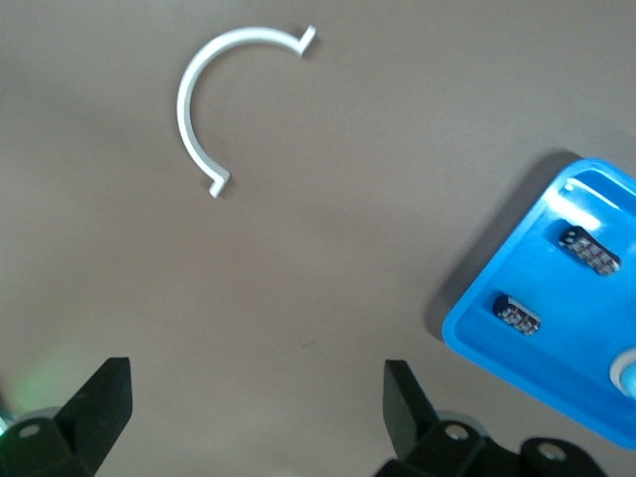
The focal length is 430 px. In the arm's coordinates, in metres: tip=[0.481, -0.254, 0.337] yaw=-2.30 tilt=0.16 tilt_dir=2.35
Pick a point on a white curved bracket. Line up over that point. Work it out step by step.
White curved bracket: at (250, 34)
Going straight down, the gripper lands at: (278, 200)
Offset right in the image: about -0.023 m
Offset up in the image: about 0.175 m
Image right, in the arm's axes = (cos(yaw), sin(yaw)) = (cos(-2.30), sin(-2.30)) = (-0.666, -0.746)
Image up, in the arm's axes = (-sin(yaw), cos(yaw)) = (0.746, -0.666)
Move = offset right * image right + offset up * image up = -0.023 * (-0.666, -0.746) + 0.175 * (0.746, -0.666) = (0.146, -0.099) m
Target = tip + move = (0.481, -0.254) + (0.146, -0.099) = (0.627, -0.353) m
Length of the move = sqrt(0.146^2 + (-0.099)^2) = 0.176 m
Lined up before moving (within 0.02 m)? 0.176 >= 0.02, so no
